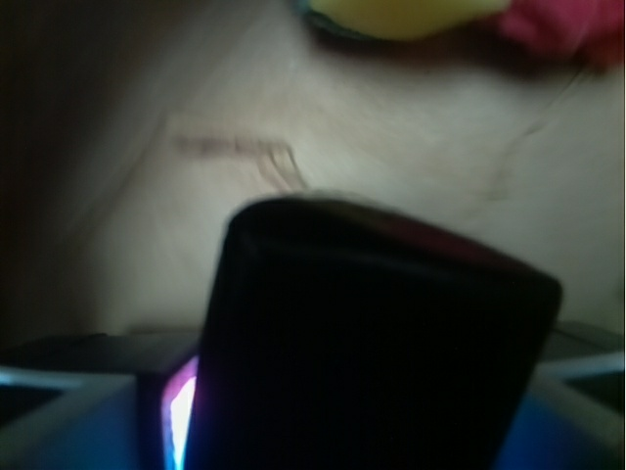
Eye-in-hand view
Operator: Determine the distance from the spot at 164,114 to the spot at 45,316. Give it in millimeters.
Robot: Close to 72 mm.
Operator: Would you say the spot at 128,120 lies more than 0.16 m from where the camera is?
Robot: No
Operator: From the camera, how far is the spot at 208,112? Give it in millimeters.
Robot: It's about 86 mm away.
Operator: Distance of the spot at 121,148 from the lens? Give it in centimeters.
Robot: Roughly 9.0 cm from the viewpoint.
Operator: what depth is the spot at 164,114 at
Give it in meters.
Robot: Roughly 0.088 m from the viewpoint.
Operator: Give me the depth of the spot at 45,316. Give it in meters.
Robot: 0.095 m.
